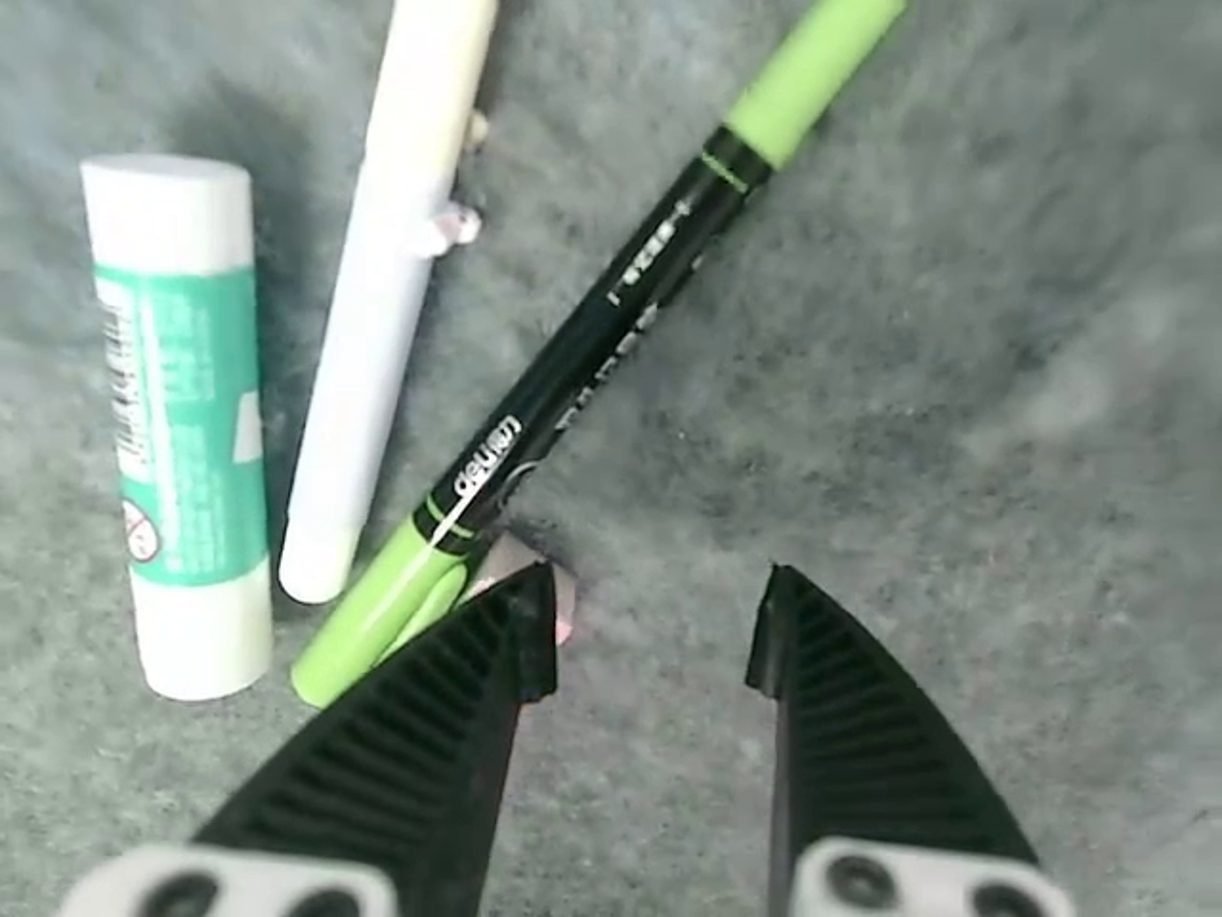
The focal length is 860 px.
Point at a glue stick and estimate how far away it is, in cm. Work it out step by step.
Location: (178, 409)
Endpoints: (162, 156), (227, 694)
Span in pixels = √((227 − 162)² + (694 − 156)²) = 542 px
Real span ≈ 8.6 cm
Distance = focal length × real span ÷ span in pixels = 860 × 8.6 ÷ 542 = 13.6 cm
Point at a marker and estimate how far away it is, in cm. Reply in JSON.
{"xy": [631, 287], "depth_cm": 12.6}
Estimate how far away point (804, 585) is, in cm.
12.6
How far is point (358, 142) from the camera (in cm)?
12.6
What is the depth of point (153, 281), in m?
0.118
